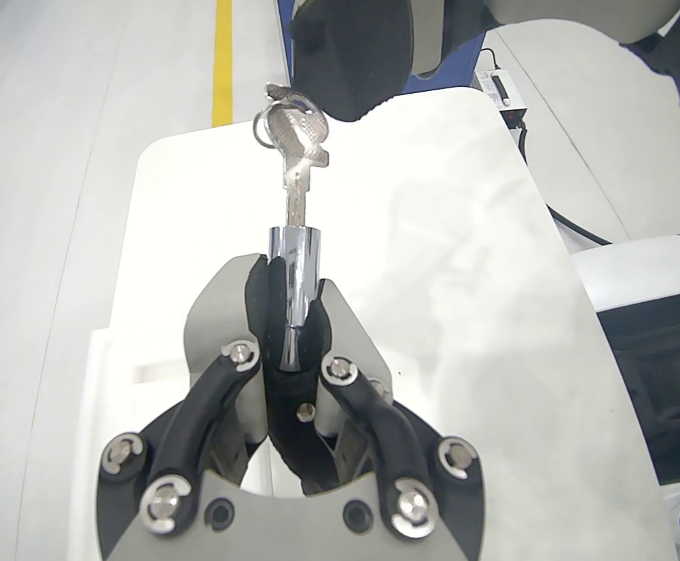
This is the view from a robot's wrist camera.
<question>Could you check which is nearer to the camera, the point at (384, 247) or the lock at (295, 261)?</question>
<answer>The lock at (295, 261) is the nearer one.</answer>
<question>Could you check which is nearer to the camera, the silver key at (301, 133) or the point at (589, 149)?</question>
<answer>The silver key at (301, 133) is the nearer one.</answer>
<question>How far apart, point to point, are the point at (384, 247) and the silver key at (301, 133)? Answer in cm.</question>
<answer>Best guess: 33.1 centimetres.</answer>
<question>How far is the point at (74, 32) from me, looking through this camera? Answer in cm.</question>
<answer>Estimated at 189.8 centimetres.</answer>
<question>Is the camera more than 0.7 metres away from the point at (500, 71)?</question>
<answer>yes</answer>
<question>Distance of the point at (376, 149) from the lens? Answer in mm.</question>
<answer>Its depth is about 515 millimetres.</answer>
